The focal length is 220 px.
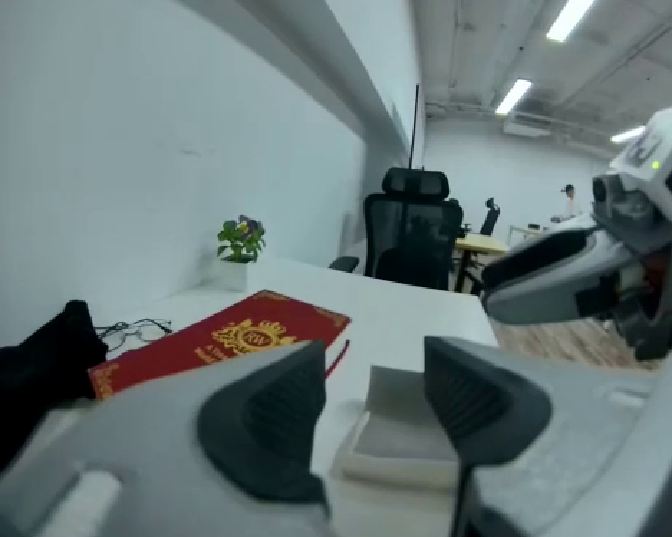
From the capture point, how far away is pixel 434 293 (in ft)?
1.629

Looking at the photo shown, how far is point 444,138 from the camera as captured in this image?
3347 mm

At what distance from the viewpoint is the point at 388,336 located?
34.4 centimetres

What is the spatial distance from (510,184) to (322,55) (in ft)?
14.143

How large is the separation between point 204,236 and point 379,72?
3.142 feet

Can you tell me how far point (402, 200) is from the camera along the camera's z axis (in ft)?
3.239

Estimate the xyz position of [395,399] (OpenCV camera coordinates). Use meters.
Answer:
(0.059, 0.141, 0.211)

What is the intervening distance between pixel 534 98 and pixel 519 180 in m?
1.547

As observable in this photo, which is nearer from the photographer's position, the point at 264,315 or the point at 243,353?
the point at 243,353

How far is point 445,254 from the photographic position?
37.80 inches

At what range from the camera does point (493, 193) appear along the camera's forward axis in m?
3.273

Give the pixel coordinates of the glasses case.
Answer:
[395, 435]

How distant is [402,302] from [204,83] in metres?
0.609

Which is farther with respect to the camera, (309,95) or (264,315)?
(309,95)

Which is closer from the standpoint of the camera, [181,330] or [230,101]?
[181,330]

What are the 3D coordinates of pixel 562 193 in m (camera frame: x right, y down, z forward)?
(4.387, -1.333, 2.731)

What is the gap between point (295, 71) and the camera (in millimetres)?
492

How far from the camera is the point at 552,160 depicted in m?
2.661
